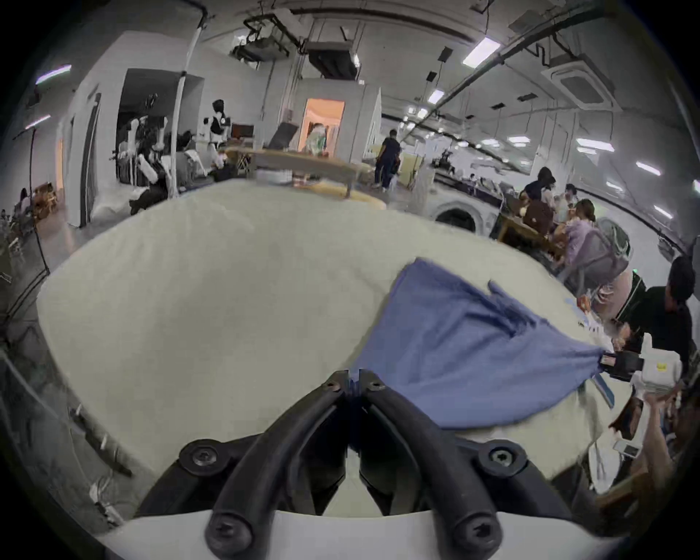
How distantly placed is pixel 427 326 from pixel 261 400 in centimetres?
22.7

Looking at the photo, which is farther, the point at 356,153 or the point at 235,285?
the point at 356,153

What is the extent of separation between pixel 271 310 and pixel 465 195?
1.438 meters

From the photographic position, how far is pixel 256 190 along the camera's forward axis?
2.666 ft

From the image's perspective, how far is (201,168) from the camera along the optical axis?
139.8 centimetres

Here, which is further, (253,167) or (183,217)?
(253,167)

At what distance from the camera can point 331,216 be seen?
667mm

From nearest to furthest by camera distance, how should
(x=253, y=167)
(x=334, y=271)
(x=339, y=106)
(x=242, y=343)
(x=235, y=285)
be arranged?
(x=242, y=343)
(x=235, y=285)
(x=334, y=271)
(x=253, y=167)
(x=339, y=106)

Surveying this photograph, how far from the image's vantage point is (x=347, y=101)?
4.280 meters

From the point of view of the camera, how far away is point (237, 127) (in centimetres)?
338.8

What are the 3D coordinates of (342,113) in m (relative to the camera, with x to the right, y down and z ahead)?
(-0.221, -4.632, 4.515)

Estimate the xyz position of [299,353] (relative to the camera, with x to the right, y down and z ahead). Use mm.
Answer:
(-59, 83, 226)

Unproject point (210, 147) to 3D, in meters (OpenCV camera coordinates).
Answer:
(-2.212, -2.118, 2.340)

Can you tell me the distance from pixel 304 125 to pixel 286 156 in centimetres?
530.4

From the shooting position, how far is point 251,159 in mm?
1231

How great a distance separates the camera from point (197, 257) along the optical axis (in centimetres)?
32.0

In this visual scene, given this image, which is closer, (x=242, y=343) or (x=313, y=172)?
(x=242, y=343)

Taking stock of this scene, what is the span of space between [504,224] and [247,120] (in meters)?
5.715

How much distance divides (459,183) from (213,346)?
151.2cm

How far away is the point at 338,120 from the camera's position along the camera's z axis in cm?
467.0

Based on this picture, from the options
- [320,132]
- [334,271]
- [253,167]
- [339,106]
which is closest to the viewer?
[334,271]

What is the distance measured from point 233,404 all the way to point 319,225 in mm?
496

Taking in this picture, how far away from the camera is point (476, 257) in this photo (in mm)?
681
